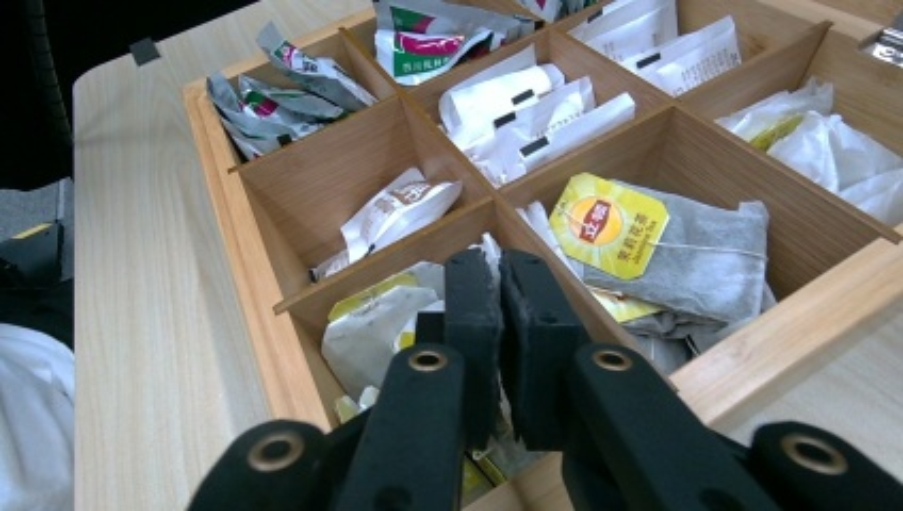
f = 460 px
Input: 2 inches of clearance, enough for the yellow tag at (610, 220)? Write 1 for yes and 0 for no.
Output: 1
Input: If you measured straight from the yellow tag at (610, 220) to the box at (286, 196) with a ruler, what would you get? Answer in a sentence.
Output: It comes to 4.8 inches.
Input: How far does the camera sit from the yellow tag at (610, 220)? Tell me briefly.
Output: Estimated at 5.6 inches.
